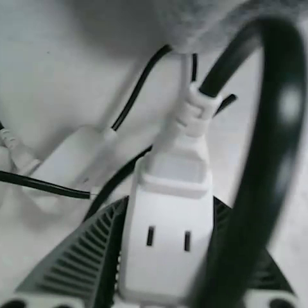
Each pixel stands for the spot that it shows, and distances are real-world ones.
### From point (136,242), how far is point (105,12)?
Around 189 mm

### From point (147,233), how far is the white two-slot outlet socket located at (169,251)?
Around 10 mm

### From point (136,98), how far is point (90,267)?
Around 137 mm

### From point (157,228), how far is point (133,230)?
Around 8 mm

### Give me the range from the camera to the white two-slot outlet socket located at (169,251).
Around 98 mm

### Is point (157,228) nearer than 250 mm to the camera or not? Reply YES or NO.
YES

